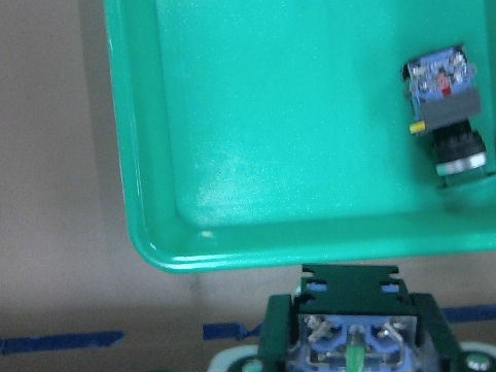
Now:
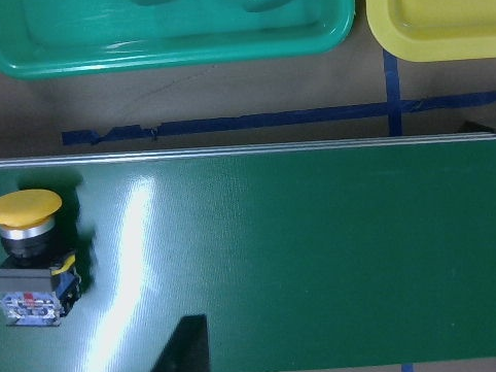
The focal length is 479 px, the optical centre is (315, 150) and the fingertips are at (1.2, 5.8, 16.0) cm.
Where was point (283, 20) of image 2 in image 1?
[473, 200]
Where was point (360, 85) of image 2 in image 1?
out of view
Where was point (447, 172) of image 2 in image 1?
out of view
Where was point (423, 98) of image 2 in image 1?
out of view
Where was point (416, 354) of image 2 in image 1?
out of view
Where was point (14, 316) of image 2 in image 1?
out of view
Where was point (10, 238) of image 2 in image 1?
out of view
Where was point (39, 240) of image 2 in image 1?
out of view
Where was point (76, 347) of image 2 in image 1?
out of view
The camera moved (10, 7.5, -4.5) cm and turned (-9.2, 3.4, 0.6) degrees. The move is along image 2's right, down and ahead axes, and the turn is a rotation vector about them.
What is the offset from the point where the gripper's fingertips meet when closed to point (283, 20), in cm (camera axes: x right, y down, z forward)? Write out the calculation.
Match in image 1: (473, 200)
Lens distortion: small
Without the rotation = (473, 200) rotated by (9.2, -3.4, -0.6) degrees = (442, 121)
Disparity in x = 442 - 283 = 159 px
Pixels from centre = 442 - 315 = 127 px
Depth = (focal length * move right - pixels from centre * move ahead) / disparity = (479 * 10 - 127 * (-4.5)) / 159 = (4790 - (-571.5)) / 159 = 5361.5 / 159 = 33.7 cm
Right of the camera = (x - centre x) * depth / focal length = (283 - 315) * 33.7 / 479 = -2.3 cm
Down from the camera = (y - centre y) * depth / focal length = (20 - 150) * 33.7 / 479 = -9.1 cm
Offset = (right, down, depth) - fingertips = (-2.3, -9.1, 33.7) - (1.2, 5.8, 16.0) = (-3.5, -14.9, 17.7) cm
Between the fingers? no
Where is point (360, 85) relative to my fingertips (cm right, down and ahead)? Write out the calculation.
Match in image 1: out of view, so can't triangulate
Depth by eye: about 35.3 cm
Right of the camera = (x - centre x) * depth / focal length = (360 - 315) * 35.3 / 479 = 3.3 cm
Down from the camera = (y - centre y) * depth / focal length = (85 - 150) * 35.3 / 479 = -4.8 cm
Offset = (right, down, depth) - fingertips = (3.3, -4.8, 35.3) - (1.2, 5.8, 16.0) = (2.1, -10.6, 19.3) cm
Between the fingers? no
